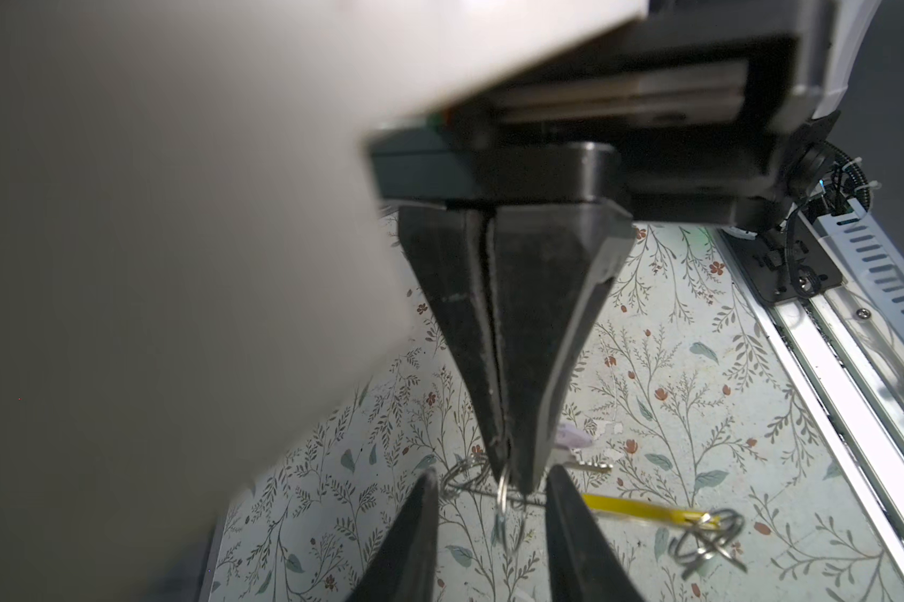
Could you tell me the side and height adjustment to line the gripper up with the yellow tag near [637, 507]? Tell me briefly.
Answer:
Translate 136 mm to the right and 229 mm down.
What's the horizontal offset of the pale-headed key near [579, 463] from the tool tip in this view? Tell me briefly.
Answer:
About 94 mm to the right, I think.
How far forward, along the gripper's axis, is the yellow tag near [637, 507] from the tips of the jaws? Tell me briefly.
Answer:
Estimated 143 mm.
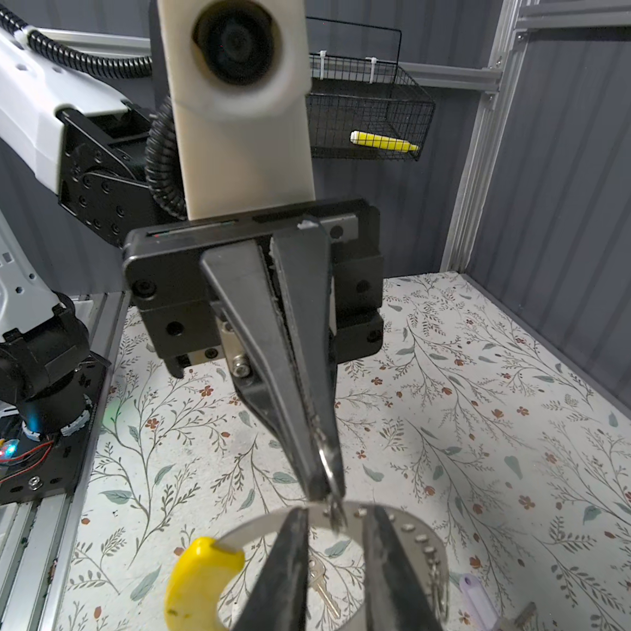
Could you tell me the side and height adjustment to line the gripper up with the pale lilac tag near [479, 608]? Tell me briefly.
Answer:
Translate 131 mm to the right and 282 mm down.
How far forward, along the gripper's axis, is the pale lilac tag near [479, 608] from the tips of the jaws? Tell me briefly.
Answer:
Estimated 123 mm.
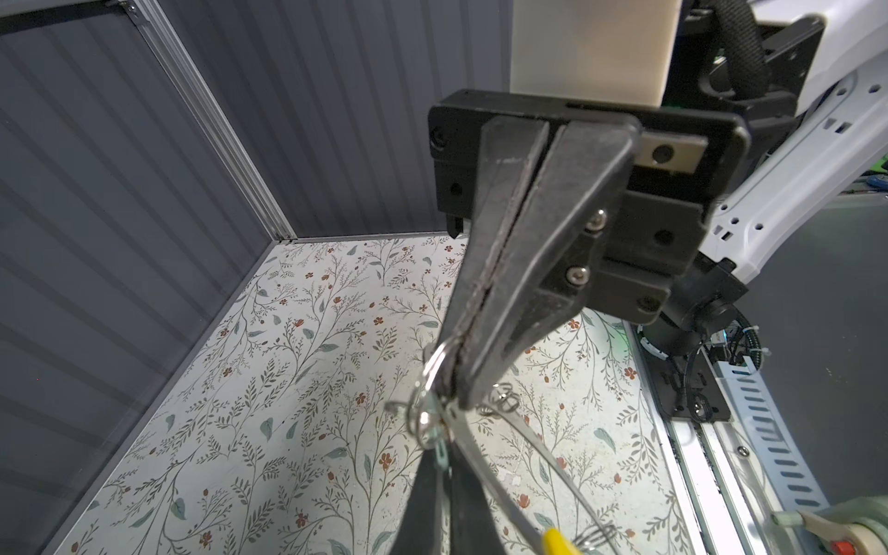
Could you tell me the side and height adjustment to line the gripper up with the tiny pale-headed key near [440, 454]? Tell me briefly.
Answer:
Translate 0 mm to the left and 12 mm up.
